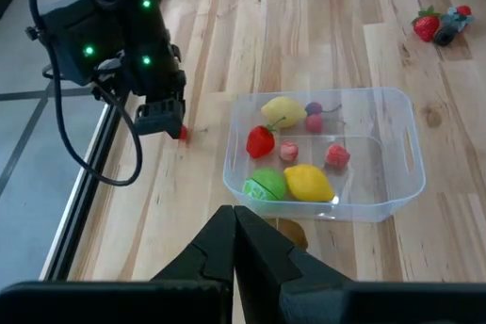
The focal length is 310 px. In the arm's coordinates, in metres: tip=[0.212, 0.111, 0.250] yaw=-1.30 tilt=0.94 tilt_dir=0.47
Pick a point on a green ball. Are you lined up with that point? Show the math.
Green ball: pixel (263, 185)
Going straight down, the gripper lands at: (284, 313)
Gap right in the image: about -0.006 m
Gap up in the image: about 0.140 m
Image right, in the arm's axes = (cos(yaw), sin(yaw)) = (cos(-1.30), sin(-1.30)) = (0.267, -0.964)
Image up, in the arm's axes = (-sin(yaw), cos(yaw)) = (0.964, 0.267)
Move = gap right * image right + gap up * image up = -0.006 * (0.267, -0.964) + 0.140 * (0.964, 0.267) = (0.133, 0.043) m
Goal = tip + move = (0.212, 0.111) + (0.133, 0.043) = (0.345, 0.154) m
Length of the move = sqrt(0.133^2 + 0.043^2) = 0.140 m
Lined up (within 0.02 m)? 0.140 >= 0.02, so no
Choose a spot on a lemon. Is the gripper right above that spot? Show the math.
Lemon: pixel (308, 181)
Going straight down, the gripper lands at: (284, 313)
Gap right in the image: about 0.047 m
Gap up in the image: about 0.135 m
Image right, in the arm's axes = (cos(yaw), sin(yaw)) = (cos(-1.30), sin(-1.30)) = (0.267, -0.964)
Image up, in the arm's axes = (-sin(yaw), cos(yaw)) = (0.964, 0.267)
Move = gap right * image right + gap up * image up = 0.047 * (0.267, -0.964) + 0.135 * (0.964, 0.267) = (0.143, -0.009) m
Goal = tip + move = (0.212, 0.111) + (0.143, -0.009) = (0.355, 0.102) m
Length of the move = sqrt(0.143^2 + (-0.009)^2) = 0.143 m
Lined up (within 0.02 m)? 0.143 >= 0.02, so no
